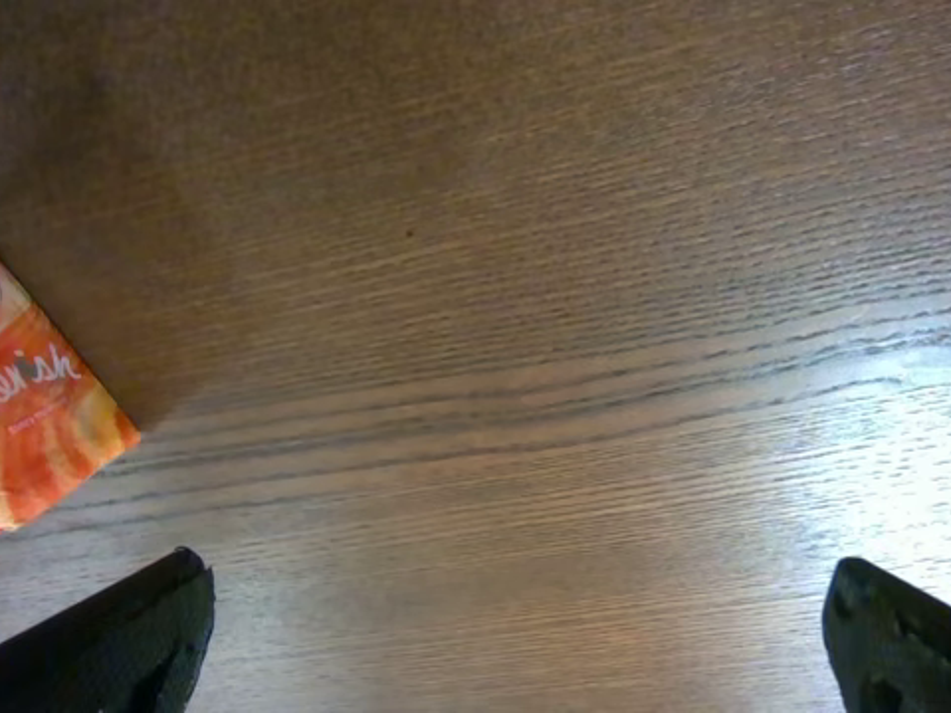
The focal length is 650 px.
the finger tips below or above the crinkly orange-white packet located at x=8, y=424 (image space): below
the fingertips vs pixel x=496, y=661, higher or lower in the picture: higher
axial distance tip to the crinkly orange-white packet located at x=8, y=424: 8.1cm
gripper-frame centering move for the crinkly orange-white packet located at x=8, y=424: 14.2cm left; 2.1cm down
